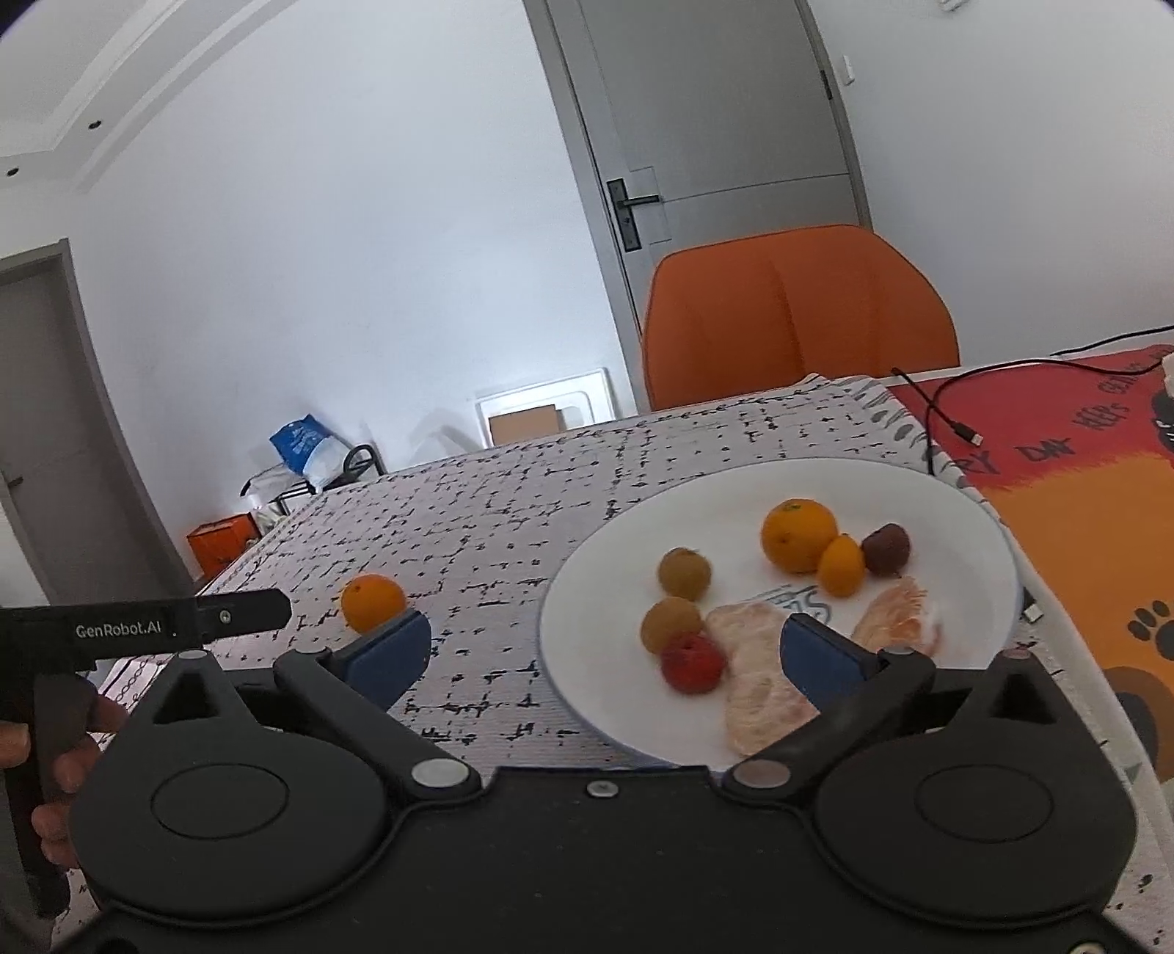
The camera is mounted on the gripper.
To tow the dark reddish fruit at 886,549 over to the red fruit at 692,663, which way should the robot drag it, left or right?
Left.
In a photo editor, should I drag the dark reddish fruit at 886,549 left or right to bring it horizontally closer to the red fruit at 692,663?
Left.
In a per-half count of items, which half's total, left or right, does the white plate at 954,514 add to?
Right.
